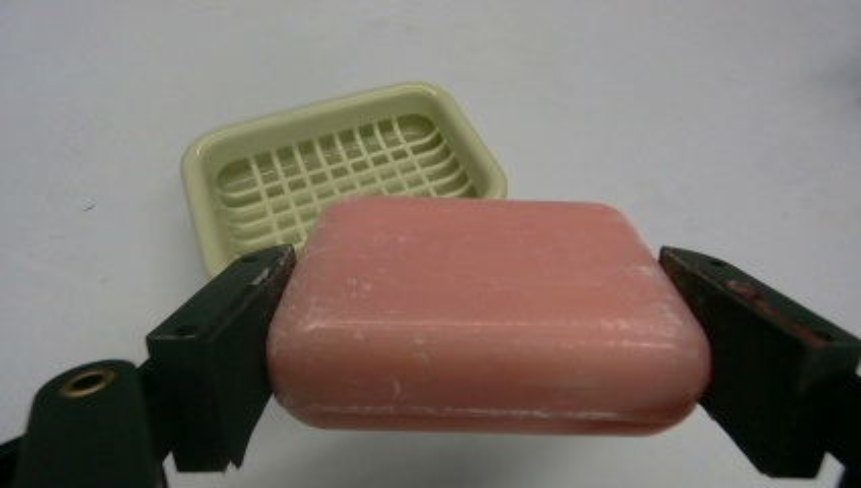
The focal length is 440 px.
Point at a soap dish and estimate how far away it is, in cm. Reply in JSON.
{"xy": [386, 141], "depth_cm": 21.4}
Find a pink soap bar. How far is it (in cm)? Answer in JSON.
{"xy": [482, 316], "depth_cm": 7.1}
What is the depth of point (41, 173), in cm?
20.6
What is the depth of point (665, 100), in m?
0.271
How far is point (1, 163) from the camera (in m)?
0.207
